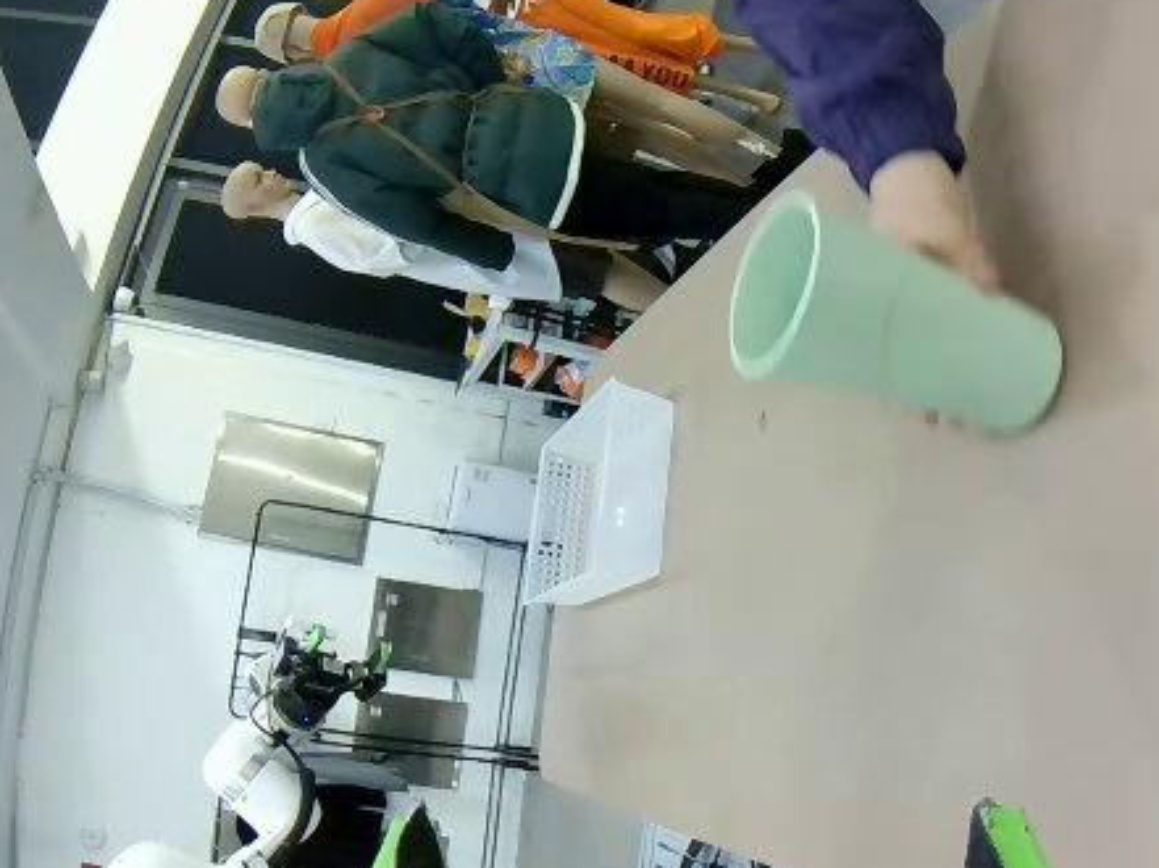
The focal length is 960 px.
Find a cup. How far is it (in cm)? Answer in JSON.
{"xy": [900, 330], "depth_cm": 42.2}
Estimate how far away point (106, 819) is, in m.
3.612
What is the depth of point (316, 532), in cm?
418.5
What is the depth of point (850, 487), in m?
0.657
